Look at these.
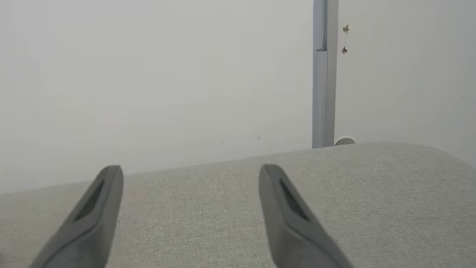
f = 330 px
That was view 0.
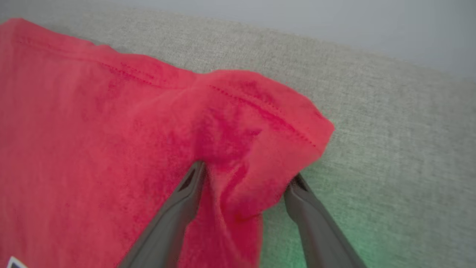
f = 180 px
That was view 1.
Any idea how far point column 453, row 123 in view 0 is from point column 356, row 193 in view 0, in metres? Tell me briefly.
Around 0.511 m, point to point.

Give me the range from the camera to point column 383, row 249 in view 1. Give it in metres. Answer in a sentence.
I'd estimate 0.099 m.

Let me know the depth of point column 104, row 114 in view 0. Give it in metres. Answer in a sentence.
That's 0.552 m.

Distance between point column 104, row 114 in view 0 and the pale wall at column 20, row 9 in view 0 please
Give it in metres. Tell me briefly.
Straight line: 0.208 m.

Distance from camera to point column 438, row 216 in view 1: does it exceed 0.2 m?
No.

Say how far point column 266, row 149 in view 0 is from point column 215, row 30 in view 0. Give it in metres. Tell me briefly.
Around 0.236 m, point to point.

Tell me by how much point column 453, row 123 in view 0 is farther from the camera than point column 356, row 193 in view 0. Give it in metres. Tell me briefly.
0.391 m.

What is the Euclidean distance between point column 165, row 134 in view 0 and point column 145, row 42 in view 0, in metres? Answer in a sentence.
My estimate is 0.163 m.

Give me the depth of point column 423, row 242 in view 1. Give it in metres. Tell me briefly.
Maybe 0.099 m.

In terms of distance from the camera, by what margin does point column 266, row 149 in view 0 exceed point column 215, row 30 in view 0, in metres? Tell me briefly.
Just about 0.101 m.

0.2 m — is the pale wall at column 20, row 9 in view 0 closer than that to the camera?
No.

